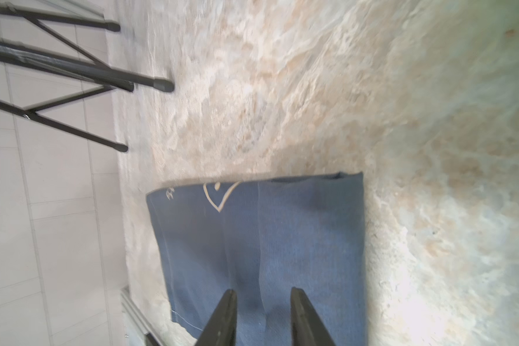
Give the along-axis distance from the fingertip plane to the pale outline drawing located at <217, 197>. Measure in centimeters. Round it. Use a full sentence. The pale outline drawing located at <217, 197> lies ahead of the gripper tips, along the gripper axis, by 16 cm.
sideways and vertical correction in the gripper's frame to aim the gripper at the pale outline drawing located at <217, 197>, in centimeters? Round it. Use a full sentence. The alignment correction needed for the pale outline drawing located at <217, 197> in the gripper's frame is 6 cm left and 4 cm down.
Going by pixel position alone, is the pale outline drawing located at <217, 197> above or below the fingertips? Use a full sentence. The pale outline drawing located at <217, 197> appears above the fingertips in the picture.
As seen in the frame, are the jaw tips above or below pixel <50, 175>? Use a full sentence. The jaw tips appear below pixel <50, 175> in the frame.
